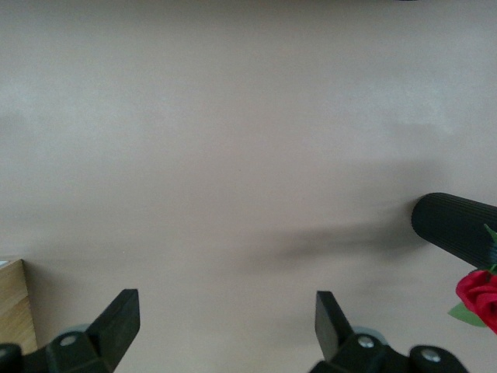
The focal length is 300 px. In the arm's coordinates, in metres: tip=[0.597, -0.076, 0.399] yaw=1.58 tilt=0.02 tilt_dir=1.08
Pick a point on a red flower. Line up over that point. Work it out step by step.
Red flower: pixel (477, 289)
Spot straight below the gripper: (239, 193)
Gap right in the image ≈ 0.199 m
Gap up in the image ≈ -0.035 m
Image right, in the arm's axes = (cos(yaw), sin(yaw)) = (cos(1.58), sin(1.58)) = (-0.009, 1.000)
Image up, in the arm's axes = (-sin(yaw), cos(yaw)) = (-1.000, -0.009)
Move = gap right × image right + gap up × image up = 0.199 × (-0.009, 1.000) + (-0.035) × (-1.000, -0.009) = (0.033, 0.199) m
Goal = tip + move = (0.597, -0.076) + (0.033, 0.199) = (0.630, 0.123) m
Length of the move = √(0.033² + 0.199²) = 0.202 m
Lined up before the move (within 0.02 m)? 0.202 ≥ 0.02, so no
